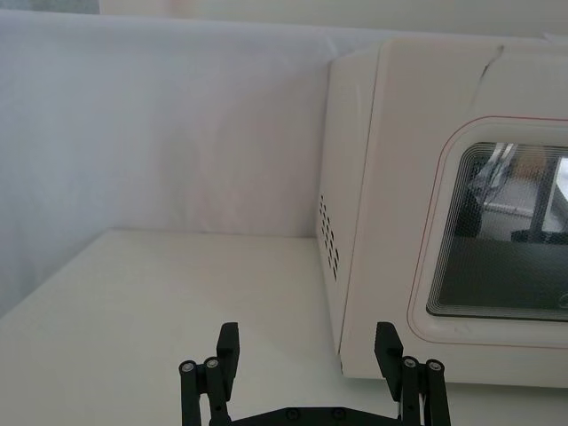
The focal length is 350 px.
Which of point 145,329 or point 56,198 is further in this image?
point 56,198

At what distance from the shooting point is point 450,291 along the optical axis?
0.25 meters

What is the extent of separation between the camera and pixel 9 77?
45.7 cm

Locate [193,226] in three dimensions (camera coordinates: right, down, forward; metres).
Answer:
(-0.141, 0.020, 0.533)

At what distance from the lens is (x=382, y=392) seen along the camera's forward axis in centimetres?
29.0

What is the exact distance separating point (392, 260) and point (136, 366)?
0.23 meters

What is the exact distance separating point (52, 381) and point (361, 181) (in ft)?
0.94

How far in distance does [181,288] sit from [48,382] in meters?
0.15

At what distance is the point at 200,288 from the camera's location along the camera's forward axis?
1.321ft

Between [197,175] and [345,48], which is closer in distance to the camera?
[345,48]

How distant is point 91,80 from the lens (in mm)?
460

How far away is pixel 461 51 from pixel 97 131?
46.4cm

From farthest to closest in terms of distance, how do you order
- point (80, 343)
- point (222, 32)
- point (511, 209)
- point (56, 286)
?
point (222, 32)
point (56, 286)
point (80, 343)
point (511, 209)

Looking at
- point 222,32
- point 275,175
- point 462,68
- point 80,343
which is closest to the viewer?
point 462,68

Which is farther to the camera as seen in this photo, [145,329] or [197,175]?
[197,175]

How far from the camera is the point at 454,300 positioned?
24.8 cm

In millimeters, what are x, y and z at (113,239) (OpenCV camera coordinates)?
(-248, 37, 498)

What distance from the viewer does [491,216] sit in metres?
0.23

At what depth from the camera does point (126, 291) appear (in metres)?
0.39

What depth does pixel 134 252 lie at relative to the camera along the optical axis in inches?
18.34

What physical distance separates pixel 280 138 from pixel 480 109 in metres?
0.32

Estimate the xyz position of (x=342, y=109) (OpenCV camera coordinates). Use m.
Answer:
(0.053, -0.100, 0.339)

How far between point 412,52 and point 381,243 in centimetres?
11.4
